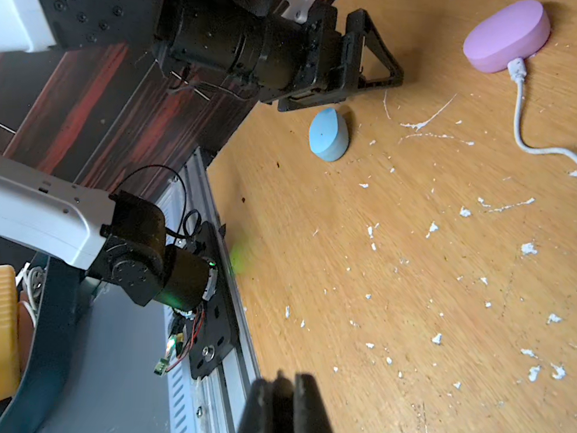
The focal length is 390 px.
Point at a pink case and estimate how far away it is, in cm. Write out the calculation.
Position in the image: (510, 36)
Edge pixels: (495, 14), (518, 56)
Size in pixels = sqrt((518 - 495)**2 + (56 - 14)**2) = 48 px
Actual size ~ 3.9 cm
Depth = focal length * actual size / size in pixels = 390 * 3.9 / 48 = 31.7 cm
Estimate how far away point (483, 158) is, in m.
0.296
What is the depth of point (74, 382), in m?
0.658
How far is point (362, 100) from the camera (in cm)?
44.1
